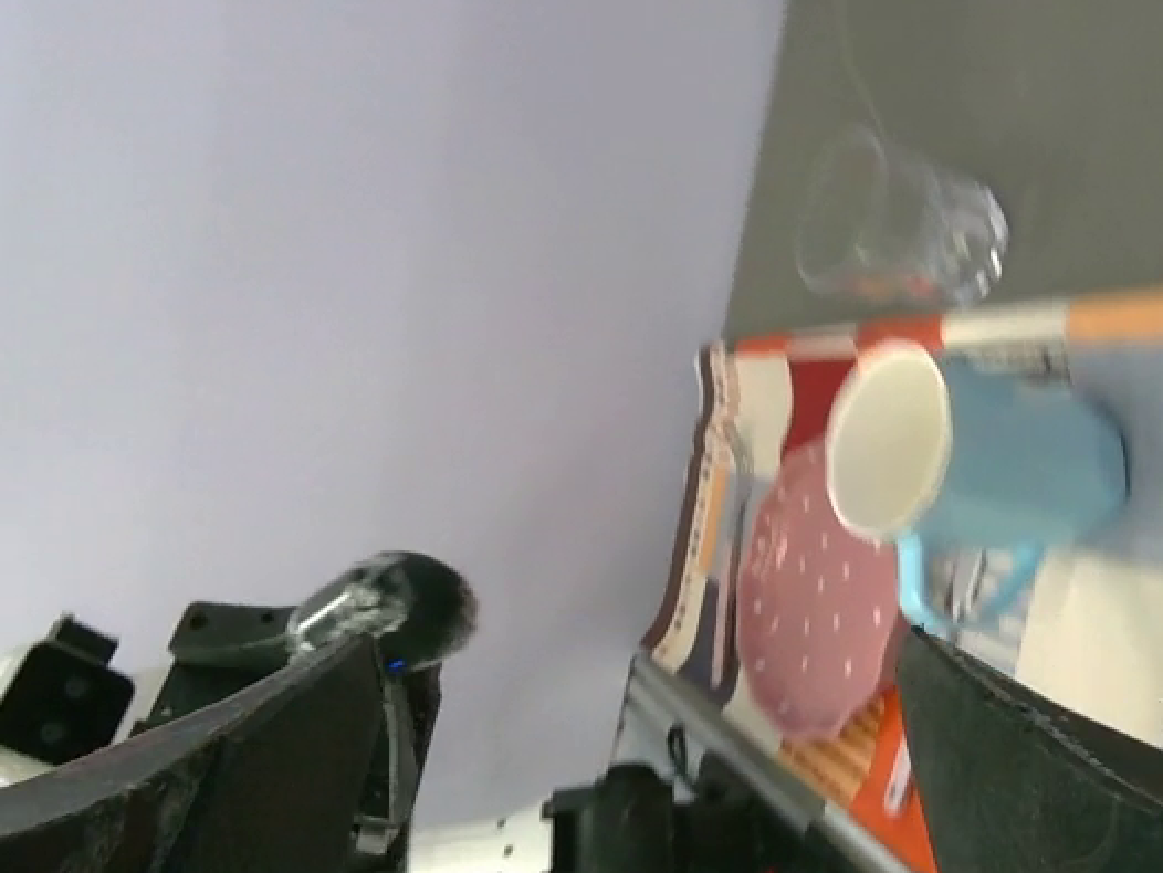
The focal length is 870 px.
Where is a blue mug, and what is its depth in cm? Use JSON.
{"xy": [951, 454], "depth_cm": 32.3}
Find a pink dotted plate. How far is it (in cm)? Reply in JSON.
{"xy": [819, 597], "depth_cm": 57.6}
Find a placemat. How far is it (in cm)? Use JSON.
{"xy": [1141, 626], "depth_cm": 35.8}
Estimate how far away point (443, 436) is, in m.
0.781
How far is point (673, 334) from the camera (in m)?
0.834
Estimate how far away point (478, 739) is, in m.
0.845
